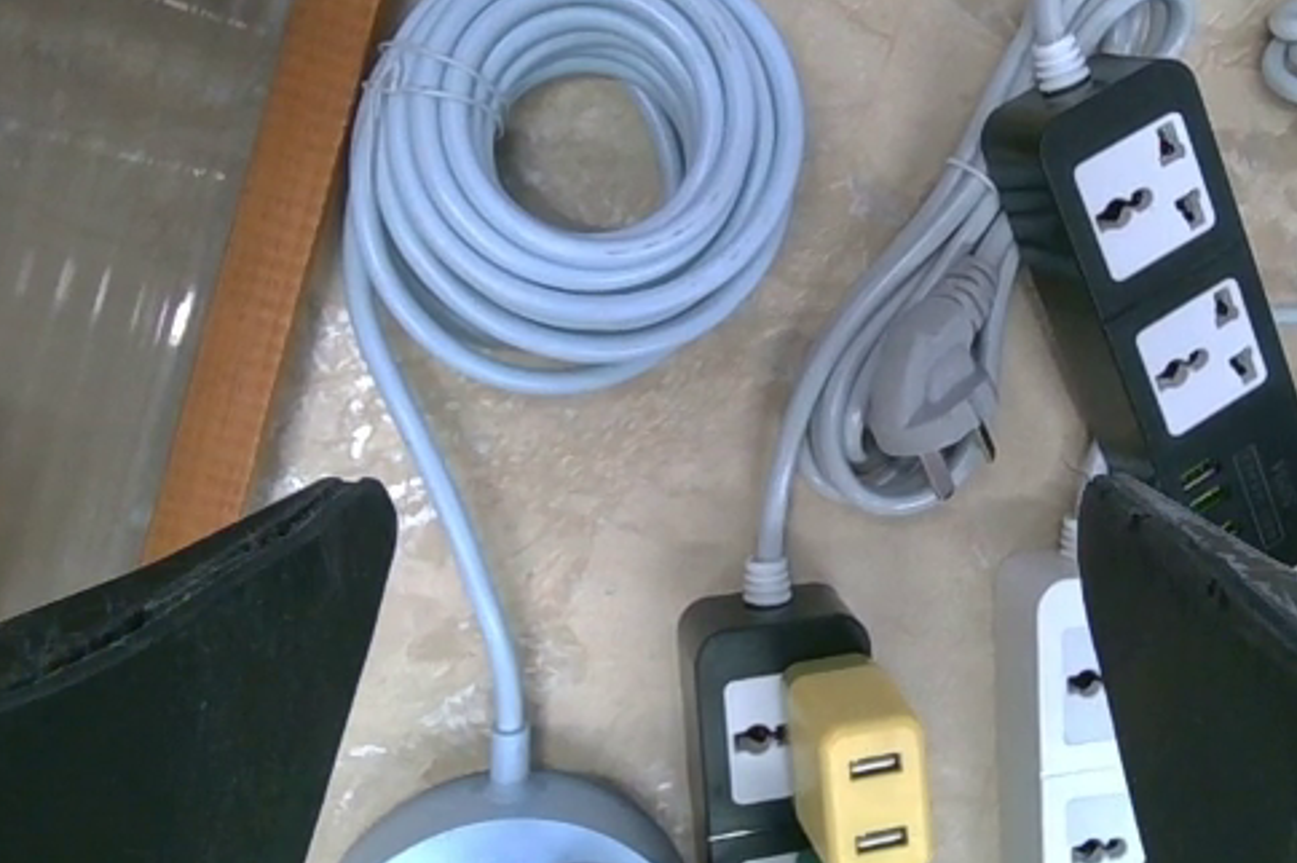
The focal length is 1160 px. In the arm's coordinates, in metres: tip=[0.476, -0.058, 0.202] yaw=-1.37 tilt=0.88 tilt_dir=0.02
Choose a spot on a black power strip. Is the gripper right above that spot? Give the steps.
Black power strip: pixel (1100, 151)
Where the gripper would land: (618, 417)
Offset right in the image ≈ 0.114 m
Offset up in the image ≈ 0.069 m
Image right, in the arm's axes = (cos(yaw), sin(yaw)) = (cos(-1.37), sin(-1.37)) = (0.199, -0.980)
Image up, in the arm's axes = (-sin(yaw), cos(yaw)) = (0.980, 0.199)
Move = offset right × image right + offset up × image up = 0.114 × (0.199, -0.980) + 0.069 × (0.980, 0.199) = (0.090, -0.098) m
Target = tip + move = (0.476, -0.058) + (0.090, -0.098) = (0.566, -0.156) m
Length of the move = √(0.090² + (-0.098)²) = 0.133 m
Lined up (within 0.02 m)? 0.133 ≥ 0.02, so no
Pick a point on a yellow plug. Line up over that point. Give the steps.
Yellow plug: pixel (853, 727)
Where the gripper would land: (618, 417)
Offset right in the image ≈ 0.048 m
Offset up in the image ≈ -0.068 m
Image right, in the arm's axes = (cos(yaw), sin(yaw)) = (cos(-1.37), sin(-1.37)) = (0.199, -0.980)
Image up, in the arm's axes = (-sin(yaw), cos(yaw)) = (0.980, 0.199)
Move = offset right × image right + offset up × image up = 0.048 × (0.199, -0.980) + (-0.068) × (0.980, 0.199) = (-0.057, -0.061) m
Target = tip + move = (0.476, -0.058) + (-0.057, -0.061) = (0.419, -0.119) m
Length of the move = √((-0.057)² + (-0.061)²) = 0.083 m
Already lined up (within 0.02 m)? 0.083 ≥ 0.02, so no
